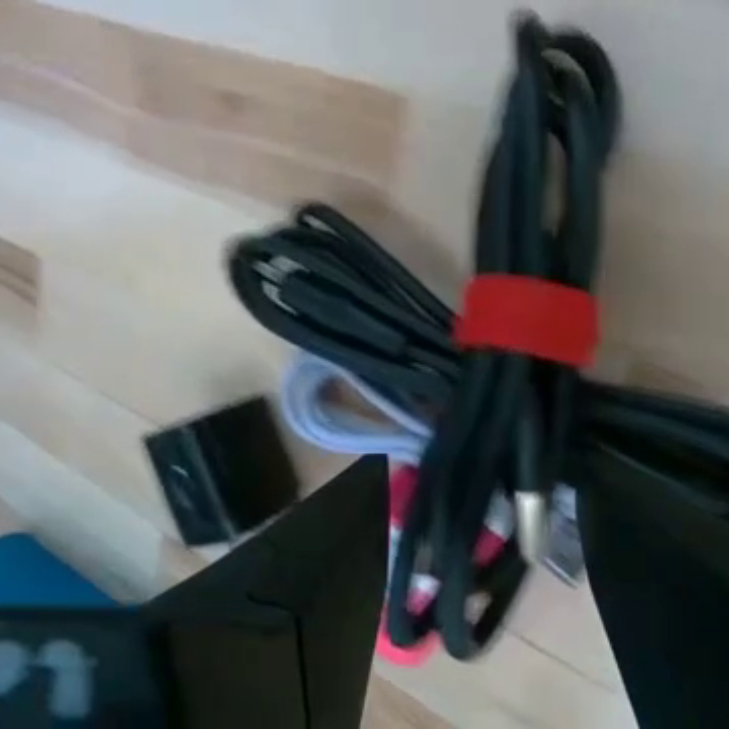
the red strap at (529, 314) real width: 1.4 centimeters
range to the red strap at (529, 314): 11.8 centimeters
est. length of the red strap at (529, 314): 2.6 centimeters
